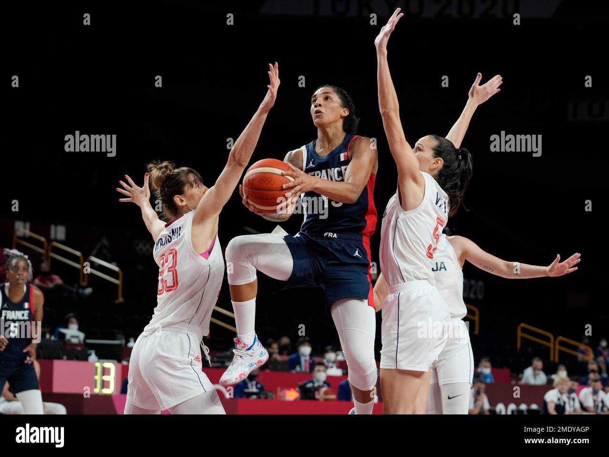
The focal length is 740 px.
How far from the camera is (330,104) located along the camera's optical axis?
203 inches

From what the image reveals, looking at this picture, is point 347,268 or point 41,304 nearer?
point 347,268

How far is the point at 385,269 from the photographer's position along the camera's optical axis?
4.78 meters

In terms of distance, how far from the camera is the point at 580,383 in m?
14.8

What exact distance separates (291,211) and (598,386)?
10.3 meters

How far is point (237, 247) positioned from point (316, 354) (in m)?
11.4

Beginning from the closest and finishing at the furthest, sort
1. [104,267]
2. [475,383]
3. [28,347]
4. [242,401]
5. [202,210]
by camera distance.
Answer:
1. [202,210]
2. [28,347]
3. [242,401]
4. [475,383]
5. [104,267]

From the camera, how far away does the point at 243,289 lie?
4936mm

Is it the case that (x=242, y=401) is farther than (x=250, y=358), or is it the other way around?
(x=242, y=401)

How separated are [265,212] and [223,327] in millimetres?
12429

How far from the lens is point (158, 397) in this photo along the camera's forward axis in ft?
14.1

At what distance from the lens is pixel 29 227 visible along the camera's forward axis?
68.8 feet

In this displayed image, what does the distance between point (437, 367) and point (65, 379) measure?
6.75 m

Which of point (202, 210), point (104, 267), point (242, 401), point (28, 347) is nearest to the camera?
point (202, 210)

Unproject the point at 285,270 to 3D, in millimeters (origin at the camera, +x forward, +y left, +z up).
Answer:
(4832, 124, -272)

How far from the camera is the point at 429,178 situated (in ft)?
15.7

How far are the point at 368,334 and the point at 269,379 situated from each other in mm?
7358

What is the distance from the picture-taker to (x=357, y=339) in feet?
15.8

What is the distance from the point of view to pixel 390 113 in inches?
178

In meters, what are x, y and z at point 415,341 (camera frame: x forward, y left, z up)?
(4.48, -0.67, -0.68)

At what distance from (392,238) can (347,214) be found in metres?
0.46

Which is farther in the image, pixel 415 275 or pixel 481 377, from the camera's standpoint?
pixel 481 377

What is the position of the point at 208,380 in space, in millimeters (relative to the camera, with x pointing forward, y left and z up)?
(4432, 574, -910)
